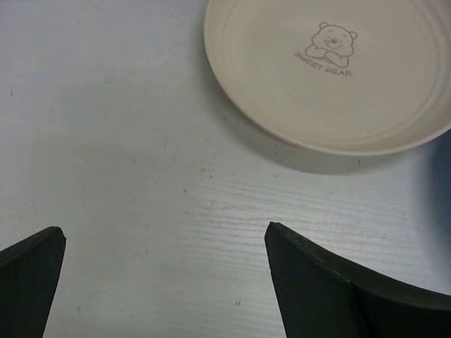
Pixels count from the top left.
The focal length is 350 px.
> Which side of the image, right or left, is farther from the bear drawing?
left
> Suppose someone pokes the bear drawing so it slides left in the picture; does it go away from the centre or toward the centre of the frame?
toward the centre
